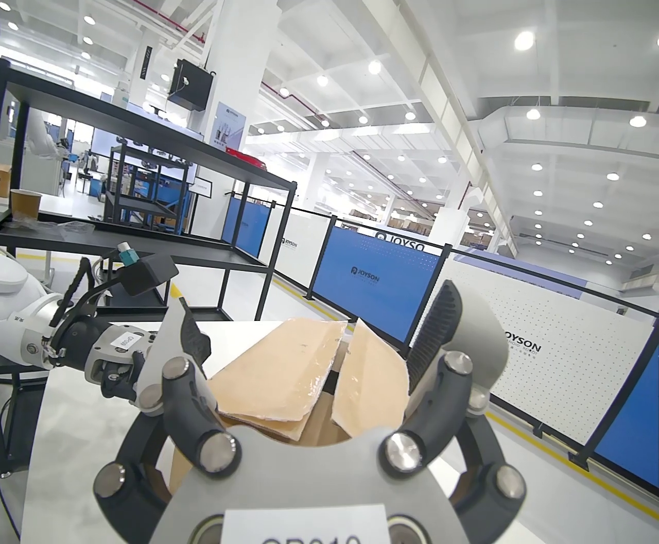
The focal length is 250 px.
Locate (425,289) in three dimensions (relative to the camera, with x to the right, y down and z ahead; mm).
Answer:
(1058, 173, 2440)

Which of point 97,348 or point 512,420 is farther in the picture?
point 512,420

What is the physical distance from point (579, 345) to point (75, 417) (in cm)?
251.9

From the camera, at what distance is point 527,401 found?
178.9 cm

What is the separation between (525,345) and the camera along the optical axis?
1.833 meters

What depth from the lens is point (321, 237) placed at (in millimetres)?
3374

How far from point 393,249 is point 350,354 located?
97.44 inches

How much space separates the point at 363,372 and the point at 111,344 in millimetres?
302

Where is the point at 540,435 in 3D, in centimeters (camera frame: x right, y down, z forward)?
(165.6, 119.1, 172.3)

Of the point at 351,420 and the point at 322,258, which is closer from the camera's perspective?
the point at 351,420

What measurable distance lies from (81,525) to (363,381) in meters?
0.339

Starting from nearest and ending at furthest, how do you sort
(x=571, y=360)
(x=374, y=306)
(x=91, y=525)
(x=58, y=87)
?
(x=91, y=525) → (x=58, y=87) → (x=571, y=360) → (x=374, y=306)

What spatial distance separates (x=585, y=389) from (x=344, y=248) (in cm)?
243.0

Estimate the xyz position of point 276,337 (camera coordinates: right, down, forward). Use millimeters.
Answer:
(-66, 102, 398)

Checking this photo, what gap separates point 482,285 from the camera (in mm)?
2075

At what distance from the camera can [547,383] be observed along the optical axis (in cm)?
171.5

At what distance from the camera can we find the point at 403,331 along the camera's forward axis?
2.558 meters

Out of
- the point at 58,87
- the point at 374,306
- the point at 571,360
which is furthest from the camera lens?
the point at 374,306

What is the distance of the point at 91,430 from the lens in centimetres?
33.3

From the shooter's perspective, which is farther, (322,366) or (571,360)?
(571,360)

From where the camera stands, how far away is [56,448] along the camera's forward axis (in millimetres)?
294

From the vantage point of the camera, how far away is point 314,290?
3392mm

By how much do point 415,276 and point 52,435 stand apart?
258.4cm
